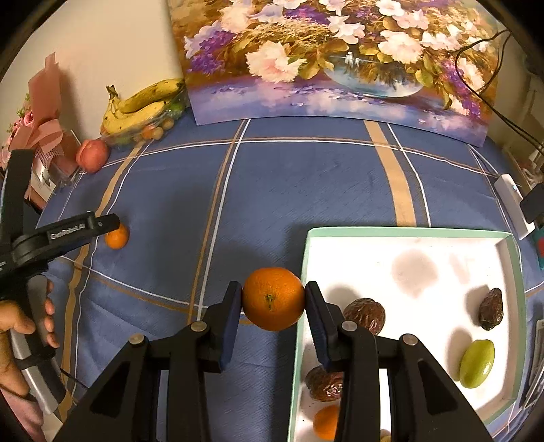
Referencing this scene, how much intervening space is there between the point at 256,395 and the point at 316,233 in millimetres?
151

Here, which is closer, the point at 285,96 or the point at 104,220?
the point at 104,220

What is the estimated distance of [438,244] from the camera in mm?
170

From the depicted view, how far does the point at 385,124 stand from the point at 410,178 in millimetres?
130

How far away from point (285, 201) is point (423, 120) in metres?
0.30

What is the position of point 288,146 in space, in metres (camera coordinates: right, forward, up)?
(0.023, 0.262, 0.117)

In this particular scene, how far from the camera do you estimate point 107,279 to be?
203mm

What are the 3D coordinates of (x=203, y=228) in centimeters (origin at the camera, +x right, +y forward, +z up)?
(-7.4, 21.8, 0.5)

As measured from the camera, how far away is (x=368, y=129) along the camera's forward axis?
268mm

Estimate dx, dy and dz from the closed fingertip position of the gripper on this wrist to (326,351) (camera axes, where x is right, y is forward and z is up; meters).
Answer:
(0.020, -0.060, -0.009)

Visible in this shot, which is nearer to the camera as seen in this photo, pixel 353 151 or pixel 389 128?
pixel 353 151

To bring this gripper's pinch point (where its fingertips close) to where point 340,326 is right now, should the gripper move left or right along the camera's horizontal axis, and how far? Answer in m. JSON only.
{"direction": "right", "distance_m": 0.028}

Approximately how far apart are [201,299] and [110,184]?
29.3cm

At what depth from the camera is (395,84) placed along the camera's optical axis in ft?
0.72

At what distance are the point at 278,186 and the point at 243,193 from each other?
4.1cm

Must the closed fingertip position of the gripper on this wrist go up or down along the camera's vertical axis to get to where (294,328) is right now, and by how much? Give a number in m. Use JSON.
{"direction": "down", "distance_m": 0.045}

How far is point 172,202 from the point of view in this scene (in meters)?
0.24

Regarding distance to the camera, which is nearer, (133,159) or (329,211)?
(329,211)

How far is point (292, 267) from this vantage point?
188 millimetres

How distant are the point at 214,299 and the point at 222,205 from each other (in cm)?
10.3

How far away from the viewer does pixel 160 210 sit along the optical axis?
23.9cm

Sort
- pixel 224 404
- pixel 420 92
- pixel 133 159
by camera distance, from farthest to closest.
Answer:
pixel 133 159, pixel 420 92, pixel 224 404

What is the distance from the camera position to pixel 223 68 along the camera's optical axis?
0.24 meters

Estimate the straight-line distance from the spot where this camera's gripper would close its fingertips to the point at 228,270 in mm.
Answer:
77

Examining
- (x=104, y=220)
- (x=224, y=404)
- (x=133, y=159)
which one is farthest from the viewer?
(x=133, y=159)

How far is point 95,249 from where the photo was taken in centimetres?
22.7

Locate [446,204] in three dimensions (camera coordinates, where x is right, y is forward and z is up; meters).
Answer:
(0.220, 0.191, 0.037)
